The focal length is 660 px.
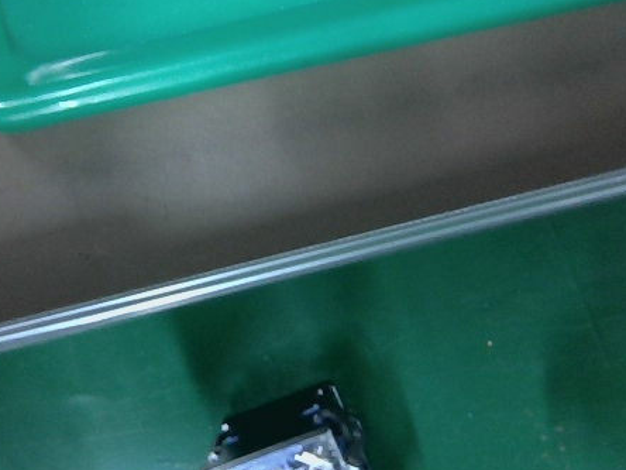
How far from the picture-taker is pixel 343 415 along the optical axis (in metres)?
0.18

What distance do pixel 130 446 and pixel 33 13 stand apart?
0.15 m

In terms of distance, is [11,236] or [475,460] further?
[11,236]

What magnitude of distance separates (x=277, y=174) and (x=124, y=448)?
0.340ft

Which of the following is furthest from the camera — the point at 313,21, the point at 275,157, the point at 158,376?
the point at 275,157

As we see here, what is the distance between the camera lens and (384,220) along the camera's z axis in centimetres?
23.2

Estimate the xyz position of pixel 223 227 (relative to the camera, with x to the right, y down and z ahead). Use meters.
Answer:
(-0.032, -0.003, 0.233)

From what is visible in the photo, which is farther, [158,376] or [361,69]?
[361,69]

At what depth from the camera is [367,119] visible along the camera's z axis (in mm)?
226

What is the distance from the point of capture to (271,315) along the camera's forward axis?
6.80 inches

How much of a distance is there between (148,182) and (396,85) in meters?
0.09

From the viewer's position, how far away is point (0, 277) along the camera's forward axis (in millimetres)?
237

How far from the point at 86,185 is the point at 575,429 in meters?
0.17

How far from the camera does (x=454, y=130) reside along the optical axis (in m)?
0.23

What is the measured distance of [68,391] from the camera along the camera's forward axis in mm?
171

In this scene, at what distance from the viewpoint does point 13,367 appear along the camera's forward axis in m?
0.17

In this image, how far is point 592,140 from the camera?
226 mm

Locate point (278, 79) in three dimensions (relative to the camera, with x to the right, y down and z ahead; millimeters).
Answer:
(-12, -52, 224)

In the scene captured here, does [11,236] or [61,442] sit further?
[11,236]

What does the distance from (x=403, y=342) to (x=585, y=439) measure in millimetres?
57

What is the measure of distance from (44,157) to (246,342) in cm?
11.0

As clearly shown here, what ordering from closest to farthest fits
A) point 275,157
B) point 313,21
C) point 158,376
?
point 158,376 → point 313,21 → point 275,157

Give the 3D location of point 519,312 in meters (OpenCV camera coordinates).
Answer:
(0.054, 0.020, 0.174)
